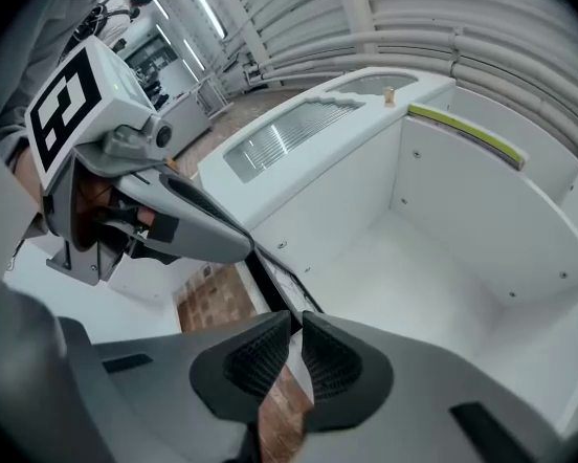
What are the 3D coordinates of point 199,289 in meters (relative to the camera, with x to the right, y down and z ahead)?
(-0.373, 0.241, 0.594)

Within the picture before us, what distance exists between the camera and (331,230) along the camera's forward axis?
0.283 meters

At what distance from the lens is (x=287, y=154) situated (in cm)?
20.1

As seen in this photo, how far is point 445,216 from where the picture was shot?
231 mm

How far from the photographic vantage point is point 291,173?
0.176 m

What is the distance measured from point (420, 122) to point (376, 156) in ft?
0.306

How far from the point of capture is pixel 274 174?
0.617 ft

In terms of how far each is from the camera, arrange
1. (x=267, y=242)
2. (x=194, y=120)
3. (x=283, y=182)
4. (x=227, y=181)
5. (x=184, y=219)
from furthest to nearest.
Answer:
(x=194, y=120) > (x=227, y=181) > (x=267, y=242) > (x=283, y=182) > (x=184, y=219)

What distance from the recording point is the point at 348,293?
0.330 metres

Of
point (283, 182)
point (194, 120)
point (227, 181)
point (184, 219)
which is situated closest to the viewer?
point (184, 219)

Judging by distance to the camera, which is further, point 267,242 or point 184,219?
point 267,242

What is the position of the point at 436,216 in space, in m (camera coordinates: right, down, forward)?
(0.305, -0.031, 0.254)

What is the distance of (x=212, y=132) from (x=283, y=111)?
7.031ft

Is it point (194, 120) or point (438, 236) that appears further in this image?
point (194, 120)

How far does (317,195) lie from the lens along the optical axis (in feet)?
0.661

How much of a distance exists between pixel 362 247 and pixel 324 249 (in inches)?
4.69

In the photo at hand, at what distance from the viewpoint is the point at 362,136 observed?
0.175 m

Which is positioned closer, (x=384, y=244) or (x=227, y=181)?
(x=227, y=181)

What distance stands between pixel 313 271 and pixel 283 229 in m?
0.192

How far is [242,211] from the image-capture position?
6.90 inches

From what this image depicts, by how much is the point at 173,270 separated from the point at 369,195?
67.6 centimetres

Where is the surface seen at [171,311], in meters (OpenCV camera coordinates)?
(-0.481, 0.324, 0.526)

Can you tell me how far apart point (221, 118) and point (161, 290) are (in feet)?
8.617
